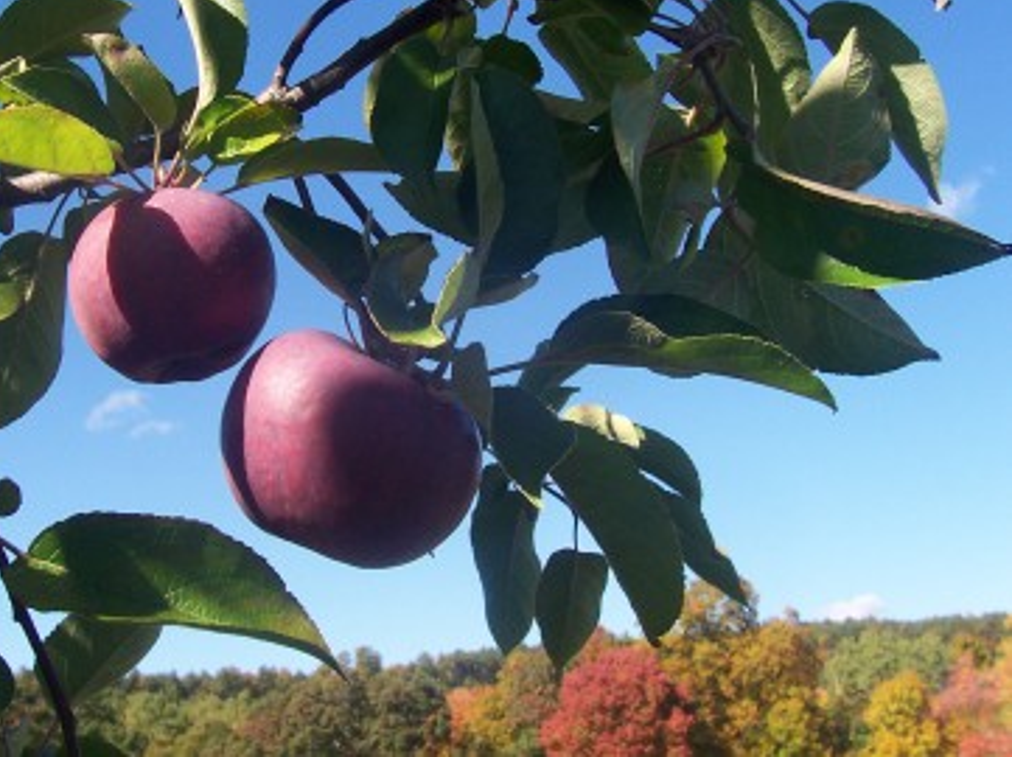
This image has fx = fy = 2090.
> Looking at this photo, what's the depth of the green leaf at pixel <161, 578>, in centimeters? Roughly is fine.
Estimated at 58 cm.
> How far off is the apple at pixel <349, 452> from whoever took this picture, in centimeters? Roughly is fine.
61 cm, roughly.
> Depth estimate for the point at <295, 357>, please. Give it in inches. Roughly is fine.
Close to 25 in.
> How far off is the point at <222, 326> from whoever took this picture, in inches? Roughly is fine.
Its depth is about 25 in.
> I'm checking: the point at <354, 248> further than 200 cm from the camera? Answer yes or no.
No.
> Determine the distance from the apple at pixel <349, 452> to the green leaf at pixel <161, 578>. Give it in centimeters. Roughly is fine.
Roughly 7 cm in a straight line.
